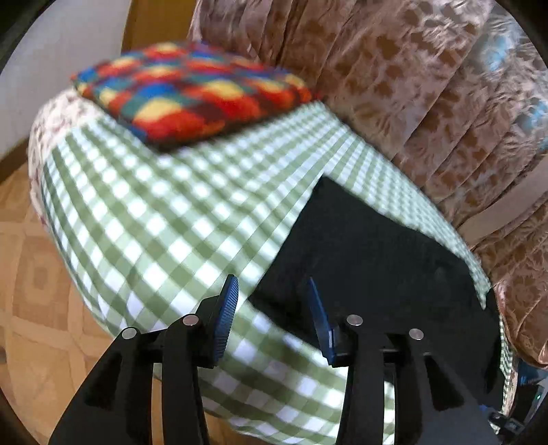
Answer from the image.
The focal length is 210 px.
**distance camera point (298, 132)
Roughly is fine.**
Roughly 38 centimeters

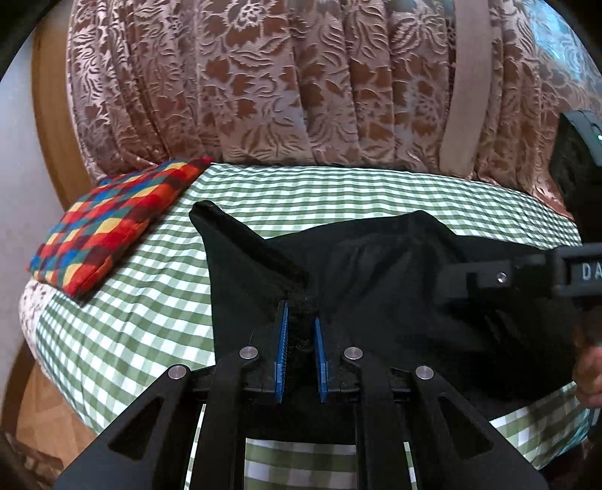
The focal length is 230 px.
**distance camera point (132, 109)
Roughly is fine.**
Roughly 41 centimeters

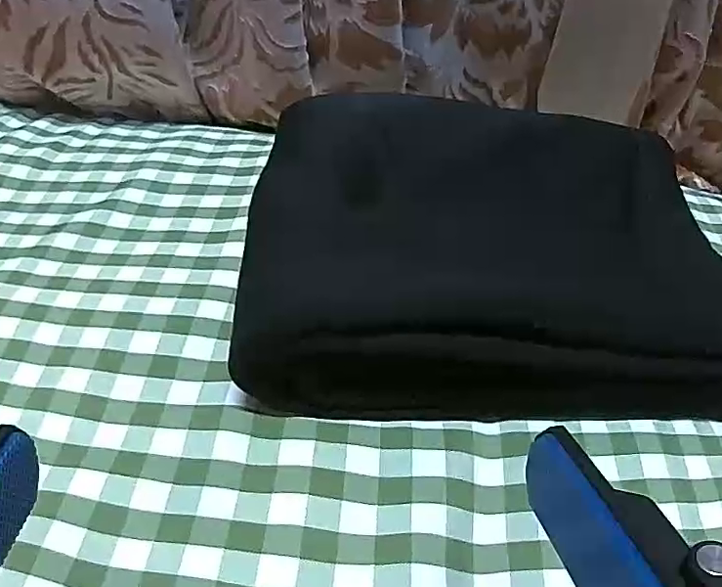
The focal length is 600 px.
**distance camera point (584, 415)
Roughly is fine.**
Roughly 29 centimeters

